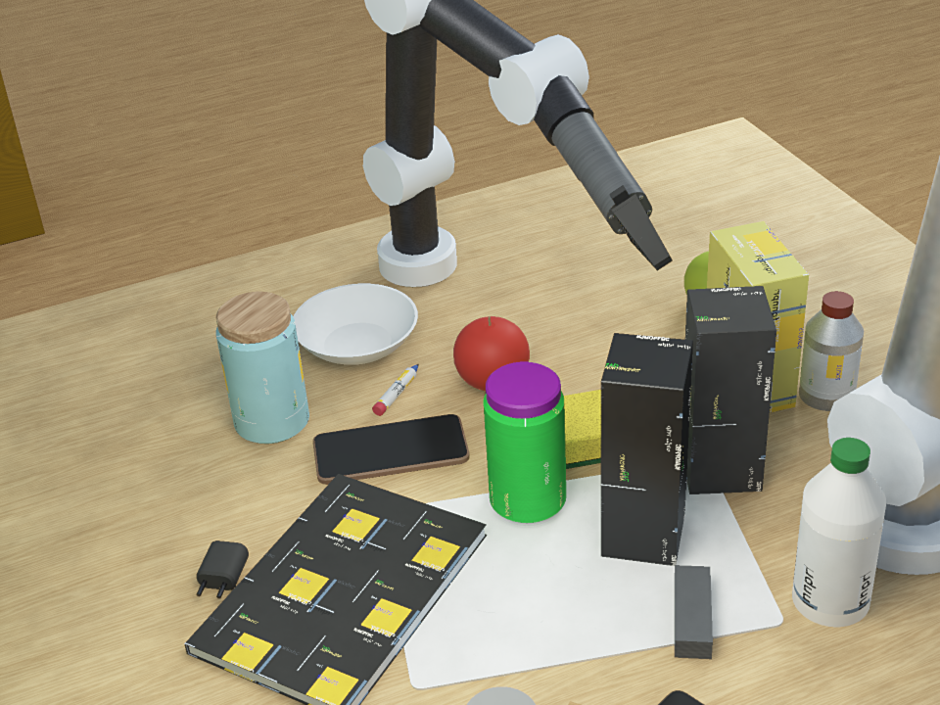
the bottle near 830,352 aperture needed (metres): 0.06
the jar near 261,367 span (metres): 0.15
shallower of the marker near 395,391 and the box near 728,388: box
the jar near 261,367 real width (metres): 0.08
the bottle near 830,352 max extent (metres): 0.13
